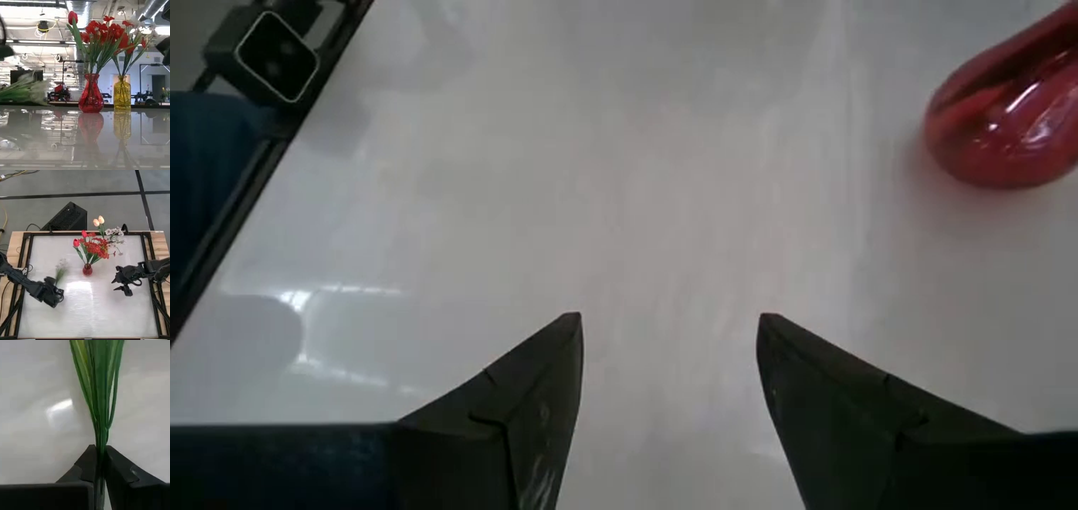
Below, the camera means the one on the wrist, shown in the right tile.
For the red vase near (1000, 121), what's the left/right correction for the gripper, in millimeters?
152 millimeters to the right
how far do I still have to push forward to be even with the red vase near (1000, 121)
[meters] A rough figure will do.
0.11 meters
